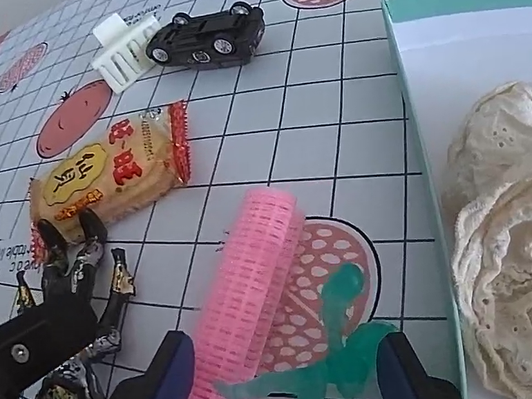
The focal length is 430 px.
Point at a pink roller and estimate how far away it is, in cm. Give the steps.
Pixel: (237, 316)
Opposite edges: (195, 331), (262, 349)
Apparent size = √((262 - 195)² + (349 - 331)²) = 69 px
True size ≈ 2.3 cm
Depth = focal length × true size / apparent size = 430 × 2.3 / 69 = 14.3 cm
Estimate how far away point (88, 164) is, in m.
0.193
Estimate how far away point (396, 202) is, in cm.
16.1
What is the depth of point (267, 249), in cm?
14.3
